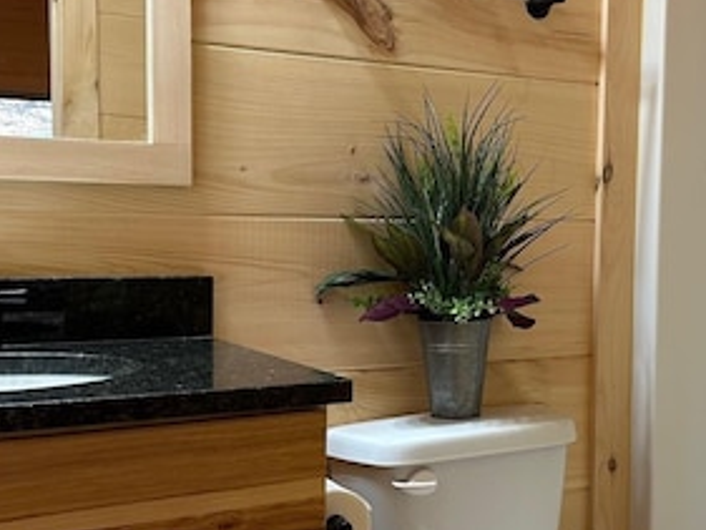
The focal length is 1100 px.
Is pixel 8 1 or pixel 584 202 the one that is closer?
pixel 8 1

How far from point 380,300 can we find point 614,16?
726mm

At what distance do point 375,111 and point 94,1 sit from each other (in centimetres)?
48

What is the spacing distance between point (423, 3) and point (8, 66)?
0.70m

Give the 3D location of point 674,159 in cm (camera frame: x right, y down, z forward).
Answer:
(63, -21, 210)

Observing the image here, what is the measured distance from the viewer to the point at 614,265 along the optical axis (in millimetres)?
2096

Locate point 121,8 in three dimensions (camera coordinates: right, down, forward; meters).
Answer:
(-0.34, -0.39, 1.72)

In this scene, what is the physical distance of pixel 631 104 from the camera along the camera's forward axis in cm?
210

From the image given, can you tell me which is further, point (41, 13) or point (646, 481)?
point (646, 481)

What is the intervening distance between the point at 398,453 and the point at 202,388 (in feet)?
1.62

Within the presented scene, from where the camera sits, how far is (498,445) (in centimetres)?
173

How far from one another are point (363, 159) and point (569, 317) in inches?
20.5

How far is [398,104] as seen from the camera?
192 centimetres

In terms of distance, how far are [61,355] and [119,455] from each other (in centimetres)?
40

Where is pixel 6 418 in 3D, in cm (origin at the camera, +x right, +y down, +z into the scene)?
(-34, 15, 113)

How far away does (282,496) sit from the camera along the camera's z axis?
1.30 m

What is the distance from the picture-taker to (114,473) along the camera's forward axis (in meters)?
1.20

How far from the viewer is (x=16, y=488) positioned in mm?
1161

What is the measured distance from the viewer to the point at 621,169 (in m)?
2.10

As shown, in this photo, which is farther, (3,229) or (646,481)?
(646,481)

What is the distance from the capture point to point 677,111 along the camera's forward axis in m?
2.09
